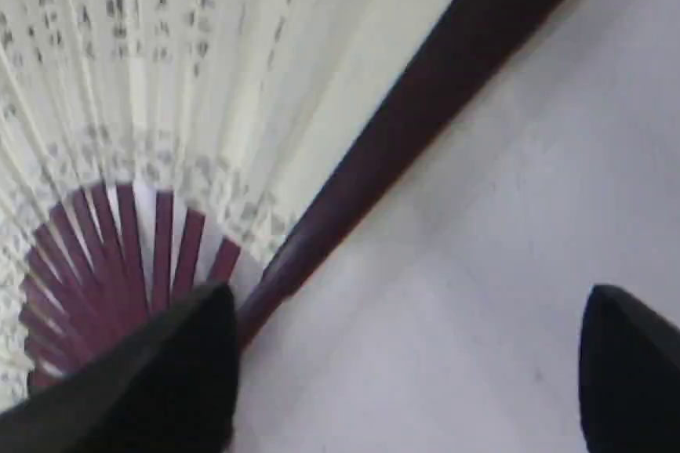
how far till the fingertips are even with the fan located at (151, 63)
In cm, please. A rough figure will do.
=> Roughly 16 centimeters ahead of the tips.
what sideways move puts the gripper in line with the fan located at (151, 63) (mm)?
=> About 93 millimeters left, I think.
